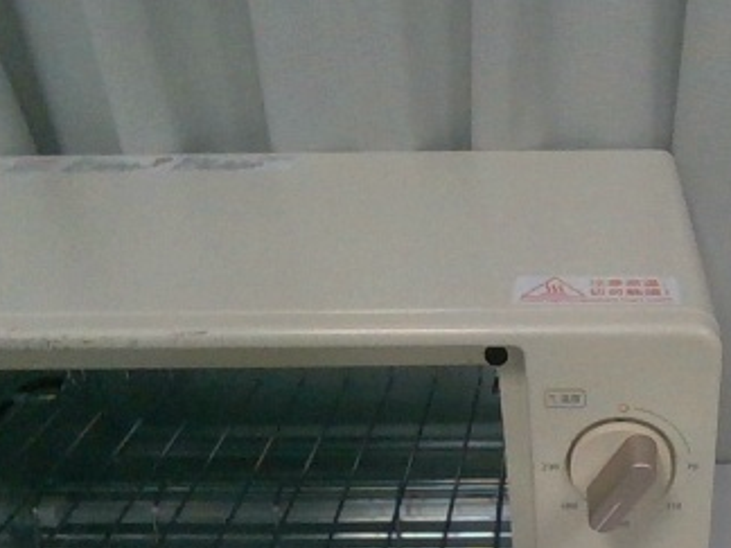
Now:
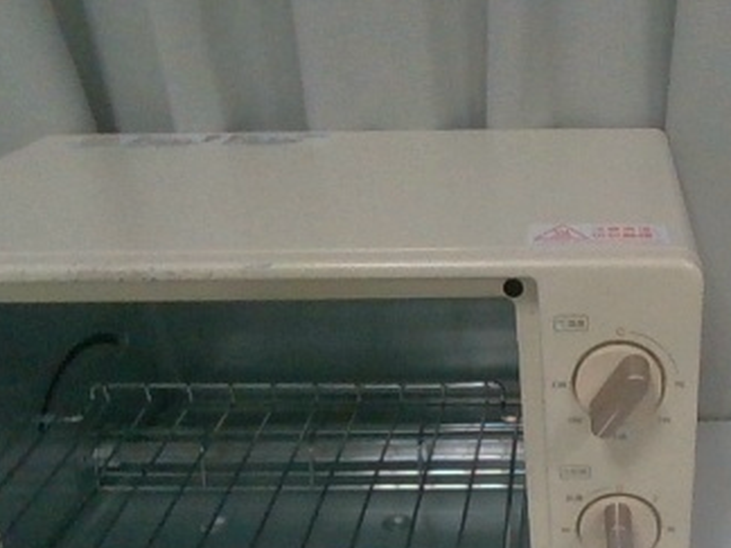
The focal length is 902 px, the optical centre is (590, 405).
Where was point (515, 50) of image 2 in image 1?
[502, 60]
